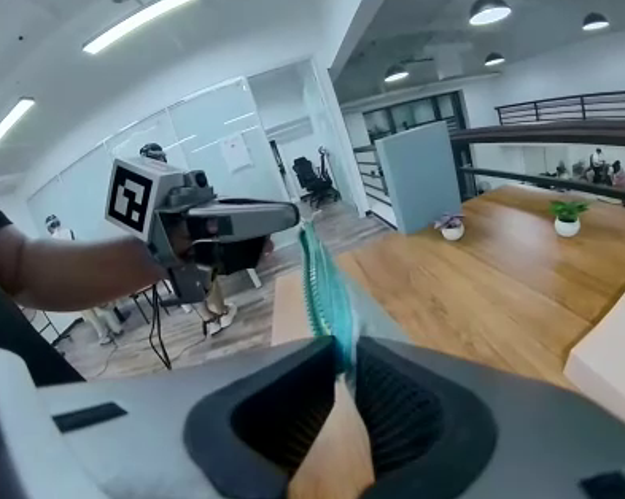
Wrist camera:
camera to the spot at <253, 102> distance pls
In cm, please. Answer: Roughly 275.7 centimeters from the viewpoint.
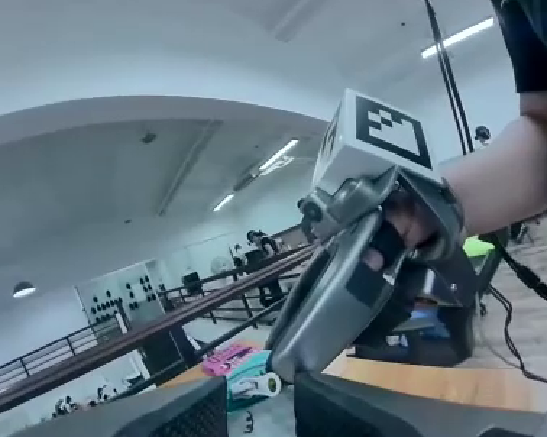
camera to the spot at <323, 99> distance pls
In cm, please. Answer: Roughly 253.8 centimeters from the viewpoint.
